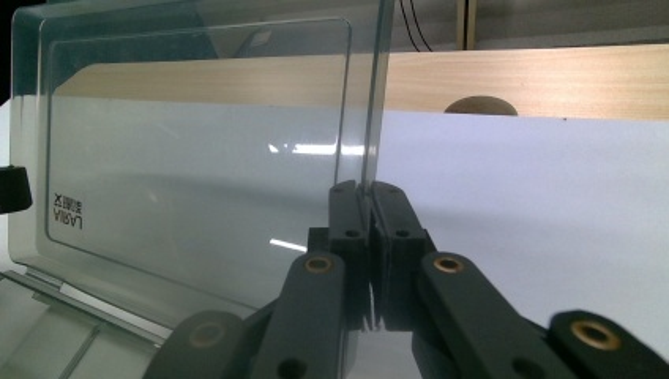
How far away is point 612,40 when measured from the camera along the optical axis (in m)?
1.225

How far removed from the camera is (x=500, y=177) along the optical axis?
18.2cm

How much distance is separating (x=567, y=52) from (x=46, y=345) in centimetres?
39.3

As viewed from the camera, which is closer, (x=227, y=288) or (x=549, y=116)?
(x=227, y=288)

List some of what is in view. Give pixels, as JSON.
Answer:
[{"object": "pane", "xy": [196, 133]}]

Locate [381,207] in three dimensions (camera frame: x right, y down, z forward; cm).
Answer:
(1.3, 0.5, 9.1)

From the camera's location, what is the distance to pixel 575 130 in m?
0.189

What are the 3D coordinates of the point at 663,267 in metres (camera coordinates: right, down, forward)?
(0.133, 0.032, 0.138)

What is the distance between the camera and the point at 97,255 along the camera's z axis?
205 mm

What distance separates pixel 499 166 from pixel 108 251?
0.230m

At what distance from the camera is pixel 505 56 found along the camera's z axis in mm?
276

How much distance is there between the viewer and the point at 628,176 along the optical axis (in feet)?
0.539

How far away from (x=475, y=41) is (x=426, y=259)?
5.253 feet

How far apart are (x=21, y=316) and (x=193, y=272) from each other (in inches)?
4.67

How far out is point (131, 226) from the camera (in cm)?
20.1

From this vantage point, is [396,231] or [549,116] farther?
[549,116]

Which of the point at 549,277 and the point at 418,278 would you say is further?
the point at 549,277

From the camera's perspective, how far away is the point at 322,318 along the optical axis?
56 mm
